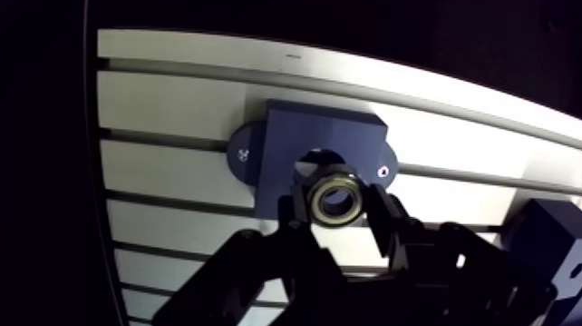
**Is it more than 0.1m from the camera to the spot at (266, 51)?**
yes

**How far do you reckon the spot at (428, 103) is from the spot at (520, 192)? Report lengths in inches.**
about 5.5in

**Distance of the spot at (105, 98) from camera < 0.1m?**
no

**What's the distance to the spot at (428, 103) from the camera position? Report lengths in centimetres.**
about 23.7cm

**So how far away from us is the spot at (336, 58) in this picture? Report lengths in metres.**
about 0.213m

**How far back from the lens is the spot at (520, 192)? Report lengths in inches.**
about 10.7in

